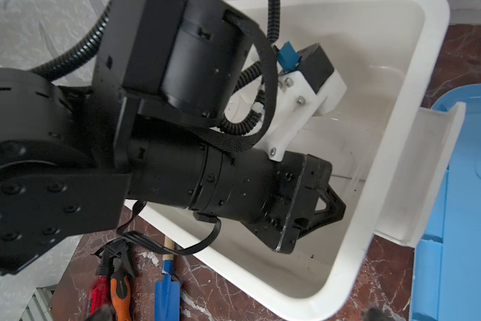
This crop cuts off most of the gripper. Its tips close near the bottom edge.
Give the end-effector-frame move to the white plastic bin at (x=435, y=11), all three parts. Use metres.
0.138 right / 0.103 up / 0.133 forward
